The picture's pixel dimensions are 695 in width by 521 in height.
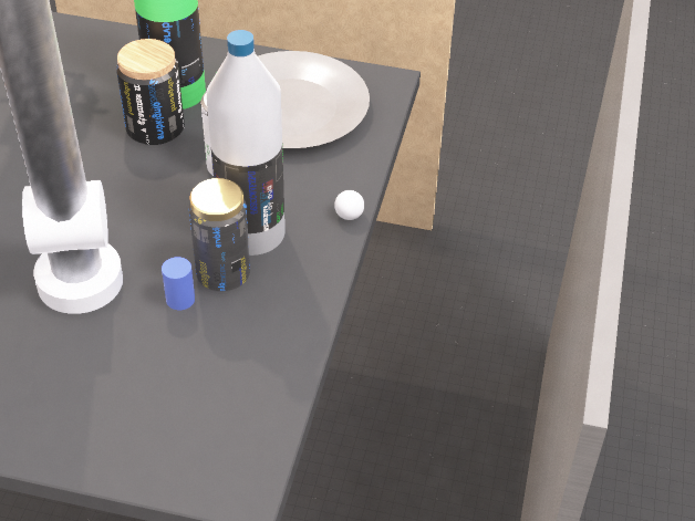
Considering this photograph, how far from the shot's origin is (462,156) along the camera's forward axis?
2560 mm

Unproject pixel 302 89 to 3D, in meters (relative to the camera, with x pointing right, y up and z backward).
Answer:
(-0.068, 0.259, -1.745)

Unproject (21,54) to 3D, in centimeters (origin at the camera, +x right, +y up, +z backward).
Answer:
(-32.5, 20.6, -116.0)

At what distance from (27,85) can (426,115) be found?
1108mm

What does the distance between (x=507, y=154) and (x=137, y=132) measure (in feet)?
3.733

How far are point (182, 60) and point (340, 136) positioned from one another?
0.822ft

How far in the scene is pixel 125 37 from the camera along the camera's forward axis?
1.834 metres

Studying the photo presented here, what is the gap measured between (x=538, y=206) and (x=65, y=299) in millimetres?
1293

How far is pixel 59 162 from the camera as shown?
4.192 feet

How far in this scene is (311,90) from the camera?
1.743m

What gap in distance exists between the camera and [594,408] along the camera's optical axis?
3.171ft

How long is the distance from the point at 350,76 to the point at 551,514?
82.5 cm

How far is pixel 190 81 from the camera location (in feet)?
5.530

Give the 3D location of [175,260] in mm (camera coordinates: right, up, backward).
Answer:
(-211, 0, -1421)

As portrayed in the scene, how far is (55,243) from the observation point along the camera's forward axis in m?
1.358

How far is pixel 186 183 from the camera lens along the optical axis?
63.09 inches

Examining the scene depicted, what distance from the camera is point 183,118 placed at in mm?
1663

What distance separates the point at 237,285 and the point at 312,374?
0.165 m
